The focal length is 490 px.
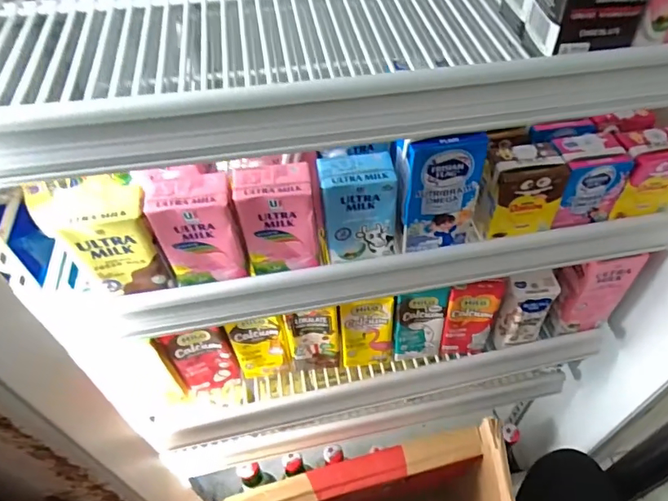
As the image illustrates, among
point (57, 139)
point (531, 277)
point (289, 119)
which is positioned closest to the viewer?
point (57, 139)

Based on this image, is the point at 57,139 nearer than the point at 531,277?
Yes

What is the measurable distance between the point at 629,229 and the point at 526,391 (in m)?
0.327

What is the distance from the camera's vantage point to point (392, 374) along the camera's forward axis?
0.516 meters

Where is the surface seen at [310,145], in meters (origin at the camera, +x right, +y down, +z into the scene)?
(-0.017, -0.080, 0.374)

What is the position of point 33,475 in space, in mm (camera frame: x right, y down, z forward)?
(-194, 146, 336)

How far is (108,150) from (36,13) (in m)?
0.129

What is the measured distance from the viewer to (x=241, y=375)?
515mm

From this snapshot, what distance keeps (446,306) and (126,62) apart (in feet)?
1.053

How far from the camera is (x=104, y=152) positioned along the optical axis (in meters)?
0.296

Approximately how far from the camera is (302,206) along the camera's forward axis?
31.9 centimetres

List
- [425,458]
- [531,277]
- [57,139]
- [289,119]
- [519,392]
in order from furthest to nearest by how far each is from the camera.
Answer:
[519,392] → [425,458] → [531,277] → [289,119] → [57,139]

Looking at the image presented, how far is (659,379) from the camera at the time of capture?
473 mm

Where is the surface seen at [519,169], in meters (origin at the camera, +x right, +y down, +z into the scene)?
(0.133, -0.058, 0.337)

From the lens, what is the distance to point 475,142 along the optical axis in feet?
0.990

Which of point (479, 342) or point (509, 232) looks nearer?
point (509, 232)

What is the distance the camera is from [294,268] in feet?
1.187

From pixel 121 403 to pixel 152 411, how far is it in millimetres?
43

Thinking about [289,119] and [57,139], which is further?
[289,119]

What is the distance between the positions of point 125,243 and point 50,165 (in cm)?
6.8

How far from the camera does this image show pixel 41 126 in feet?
0.850

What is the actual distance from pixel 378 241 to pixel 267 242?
0.264 ft

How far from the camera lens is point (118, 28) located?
1.079ft
